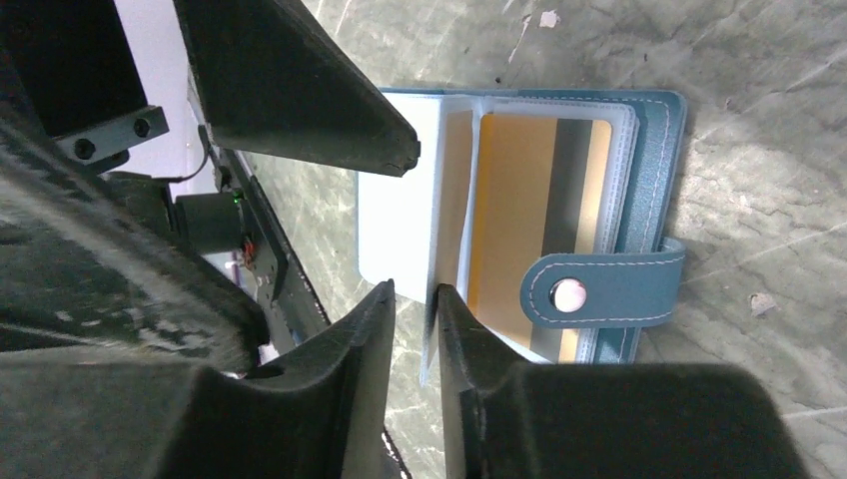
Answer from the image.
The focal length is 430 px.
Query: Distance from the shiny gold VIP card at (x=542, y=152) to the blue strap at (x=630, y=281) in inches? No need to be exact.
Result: 2 inches
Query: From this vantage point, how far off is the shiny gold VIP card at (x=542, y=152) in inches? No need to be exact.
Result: 6 inches
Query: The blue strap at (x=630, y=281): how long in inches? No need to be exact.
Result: 2 inches
